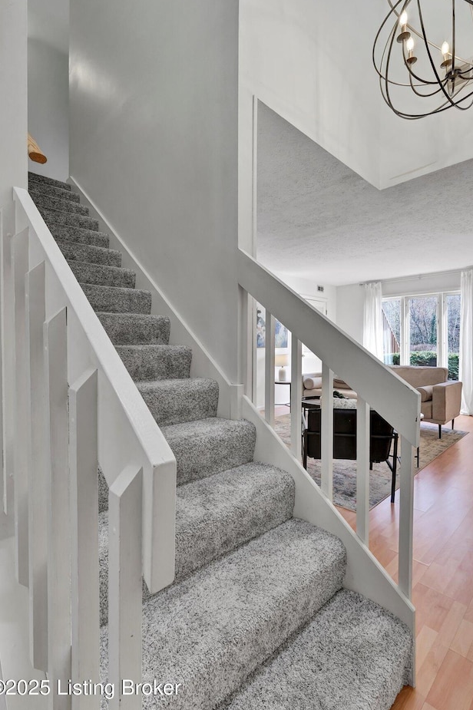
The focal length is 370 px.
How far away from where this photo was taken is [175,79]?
2.20m

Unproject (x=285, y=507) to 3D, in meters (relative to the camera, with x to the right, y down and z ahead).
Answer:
(0.20, 0.64, 1.53)

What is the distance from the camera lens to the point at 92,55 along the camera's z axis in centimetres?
311

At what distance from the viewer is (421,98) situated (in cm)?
250

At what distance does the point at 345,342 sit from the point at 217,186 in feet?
3.55

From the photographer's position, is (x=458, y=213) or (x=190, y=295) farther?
(x=458, y=213)

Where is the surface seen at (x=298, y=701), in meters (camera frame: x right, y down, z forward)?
(0.16, 0.90, 0.95)

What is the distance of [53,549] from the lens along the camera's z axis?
0.60 m

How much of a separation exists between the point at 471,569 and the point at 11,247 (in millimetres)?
2532

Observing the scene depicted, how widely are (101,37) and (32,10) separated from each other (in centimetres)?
209

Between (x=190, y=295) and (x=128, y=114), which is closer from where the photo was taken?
(x=190, y=295)

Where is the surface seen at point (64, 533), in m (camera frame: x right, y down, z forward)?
(-0.29, 0.30, 0.61)

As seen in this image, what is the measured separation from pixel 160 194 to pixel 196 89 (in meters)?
0.61

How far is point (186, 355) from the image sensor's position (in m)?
2.11

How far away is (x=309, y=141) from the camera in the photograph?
6.96 ft

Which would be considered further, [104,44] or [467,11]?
[104,44]

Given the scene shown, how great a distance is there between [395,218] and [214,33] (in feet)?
7.77

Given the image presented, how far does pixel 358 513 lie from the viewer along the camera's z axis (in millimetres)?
1405

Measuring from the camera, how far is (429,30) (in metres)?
2.46

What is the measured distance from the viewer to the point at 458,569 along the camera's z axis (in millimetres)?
1937

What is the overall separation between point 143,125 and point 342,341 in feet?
7.07

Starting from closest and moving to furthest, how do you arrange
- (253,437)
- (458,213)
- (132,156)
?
(253,437) → (132,156) → (458,213)

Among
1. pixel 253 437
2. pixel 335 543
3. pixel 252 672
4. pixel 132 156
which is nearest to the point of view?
pixel 252 672
